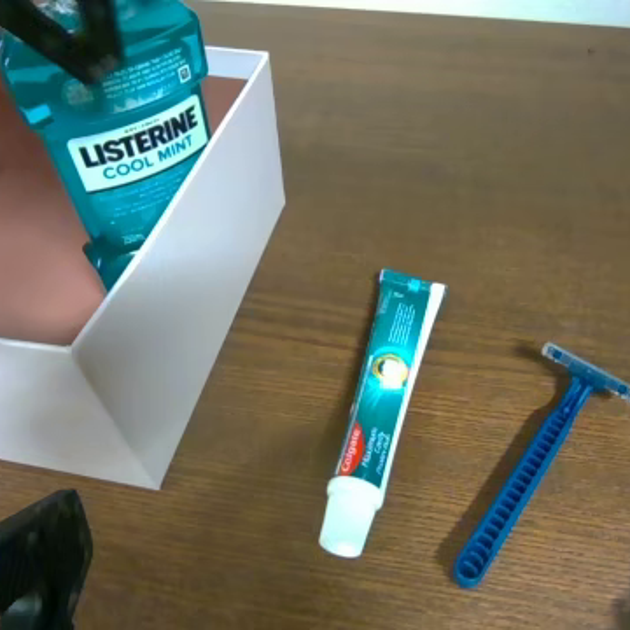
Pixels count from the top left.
Does nudging the green mouthwash bottle at pixel 123,128 on its left side, as the camera sees it, move it farther or closer, relative to the toothpaste tube?
Options: closer | farther
closer
If a detector's box for the green mouthwash bottle at pixel 123,128 landed squarely on the toothpaste tube, is the box displaced to the left or right of where it belongs?
Options: left | right
right
If y increases upward from the bottom of the image, is the y of the green mouthwash bottle at pixel 123,128 minus the y of the toothpaste tube positive or negative?
Options: negative | positive
positive
If rows were numbered upward starting from the bottom edge, which of the toothpaste tube or the green mouthwash bottle at pixel 123,128 would be in a lower-numbered row?
Options: the toothpaste tube | the green mouthwash bottle
the toothpaste tube
